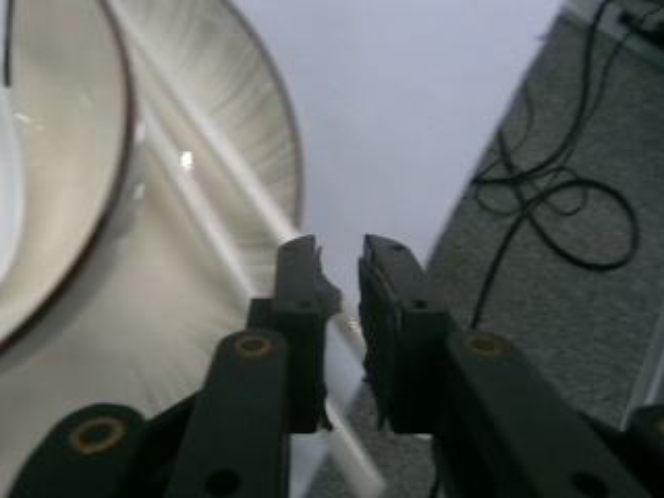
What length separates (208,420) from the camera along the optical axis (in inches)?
2.13

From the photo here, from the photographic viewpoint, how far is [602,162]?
101.4 cm

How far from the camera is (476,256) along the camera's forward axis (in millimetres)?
906

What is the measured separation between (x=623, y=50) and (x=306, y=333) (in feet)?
4.288

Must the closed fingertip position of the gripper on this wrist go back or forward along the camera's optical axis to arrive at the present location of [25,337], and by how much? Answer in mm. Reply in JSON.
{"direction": "back", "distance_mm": 35}

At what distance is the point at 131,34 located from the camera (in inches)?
6.16

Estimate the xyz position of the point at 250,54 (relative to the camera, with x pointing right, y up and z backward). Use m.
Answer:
(-0.027, 0.064, -0.146)

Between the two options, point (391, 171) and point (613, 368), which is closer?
point (391, 171)

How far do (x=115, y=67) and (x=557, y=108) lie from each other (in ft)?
3.622

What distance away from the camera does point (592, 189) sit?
99.5 centimetres

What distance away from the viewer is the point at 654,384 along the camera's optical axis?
933mm

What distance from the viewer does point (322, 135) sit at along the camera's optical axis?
177mm

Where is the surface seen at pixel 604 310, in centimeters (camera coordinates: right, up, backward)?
(54.8, -12.3, -94.4)

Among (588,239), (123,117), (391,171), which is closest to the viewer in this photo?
(123,117)

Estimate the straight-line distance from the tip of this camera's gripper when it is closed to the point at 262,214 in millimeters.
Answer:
39

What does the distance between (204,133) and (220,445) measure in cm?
12.3

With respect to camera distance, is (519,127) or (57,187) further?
(519,127)

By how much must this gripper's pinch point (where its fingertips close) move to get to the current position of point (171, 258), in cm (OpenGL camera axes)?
(-5.5, 0.3, -3.3)

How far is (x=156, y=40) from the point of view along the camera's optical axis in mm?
157

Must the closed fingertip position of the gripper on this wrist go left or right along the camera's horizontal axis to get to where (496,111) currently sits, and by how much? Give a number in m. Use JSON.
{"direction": "right", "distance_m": 0.068}

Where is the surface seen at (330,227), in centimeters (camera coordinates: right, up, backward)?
(-0.1, 0.8, -17.0)

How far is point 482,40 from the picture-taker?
0.202 metres

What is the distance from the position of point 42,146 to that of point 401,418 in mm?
129

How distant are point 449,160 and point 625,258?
0.974 meters

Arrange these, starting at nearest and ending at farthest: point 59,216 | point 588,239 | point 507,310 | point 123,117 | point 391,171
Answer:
point 123,117, point 59,216, point 391,171, point 507,310, point 588,239

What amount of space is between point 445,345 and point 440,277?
832mm

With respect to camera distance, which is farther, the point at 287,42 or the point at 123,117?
the point at 287,42
